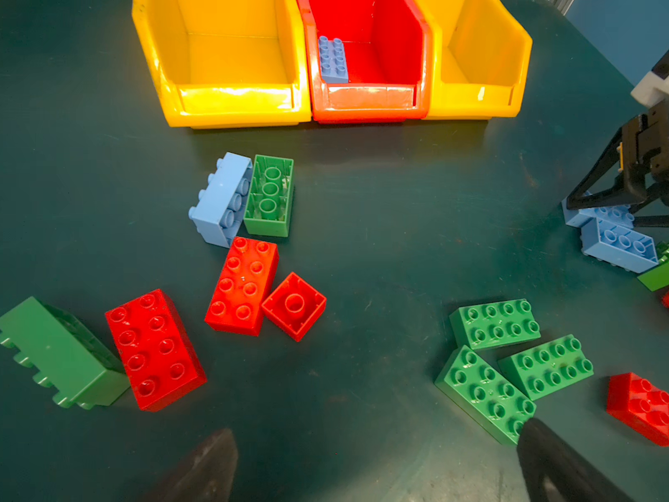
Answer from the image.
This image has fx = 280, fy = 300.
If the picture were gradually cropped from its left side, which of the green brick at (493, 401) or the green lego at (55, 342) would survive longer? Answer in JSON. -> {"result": "the green brick"}
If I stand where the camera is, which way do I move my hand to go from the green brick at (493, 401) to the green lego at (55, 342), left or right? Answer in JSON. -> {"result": "left"}
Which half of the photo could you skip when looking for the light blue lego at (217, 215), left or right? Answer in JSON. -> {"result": "right"}
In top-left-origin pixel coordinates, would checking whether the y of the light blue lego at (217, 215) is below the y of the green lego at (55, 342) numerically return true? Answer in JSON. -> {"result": "yes"}
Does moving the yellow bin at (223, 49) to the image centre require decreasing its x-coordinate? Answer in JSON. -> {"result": "no"}
